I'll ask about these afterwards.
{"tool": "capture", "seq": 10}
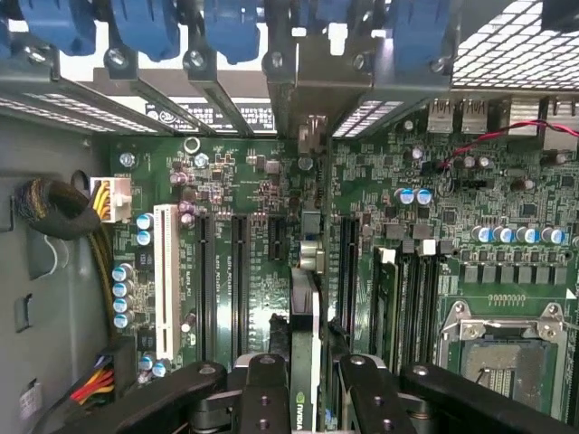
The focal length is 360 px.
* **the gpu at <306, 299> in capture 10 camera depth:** 5.3 inches
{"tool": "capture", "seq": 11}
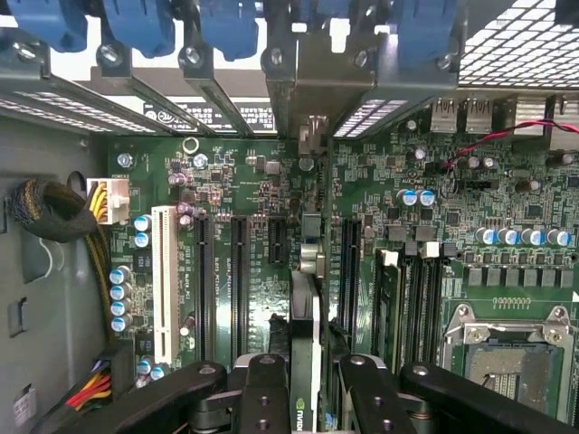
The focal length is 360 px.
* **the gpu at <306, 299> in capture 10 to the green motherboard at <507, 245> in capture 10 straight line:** 5.5 inches
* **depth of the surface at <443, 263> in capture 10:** 7.7 inches
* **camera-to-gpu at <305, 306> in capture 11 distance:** 5.2 inches
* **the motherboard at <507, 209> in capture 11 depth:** 7.8 inches
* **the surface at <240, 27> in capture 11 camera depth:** 3.0 inches
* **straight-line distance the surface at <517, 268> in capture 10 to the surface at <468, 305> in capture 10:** 1.4 inches
